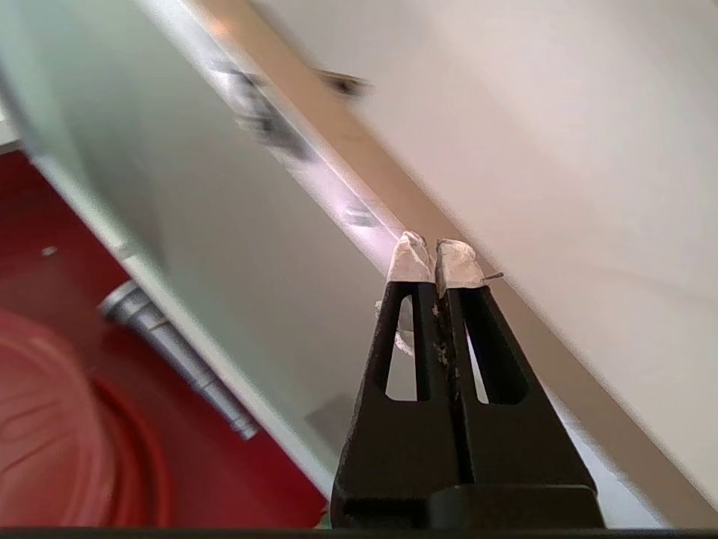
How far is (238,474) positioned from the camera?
23.38 inches

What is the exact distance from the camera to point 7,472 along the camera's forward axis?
0.448 m

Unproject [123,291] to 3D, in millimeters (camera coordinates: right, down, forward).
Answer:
(-265, 25, 555)

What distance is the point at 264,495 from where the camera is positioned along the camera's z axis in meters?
0.596

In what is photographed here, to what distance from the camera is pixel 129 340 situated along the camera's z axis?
58.8 centimetres

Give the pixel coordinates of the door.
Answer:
(224, 248)

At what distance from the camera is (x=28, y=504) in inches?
17.46

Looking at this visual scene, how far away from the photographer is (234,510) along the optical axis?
1.884ft

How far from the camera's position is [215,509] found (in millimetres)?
565

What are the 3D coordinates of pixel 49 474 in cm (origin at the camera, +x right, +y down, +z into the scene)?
(-28.8, 19.1, 45.8)

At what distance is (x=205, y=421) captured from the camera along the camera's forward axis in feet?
1.956
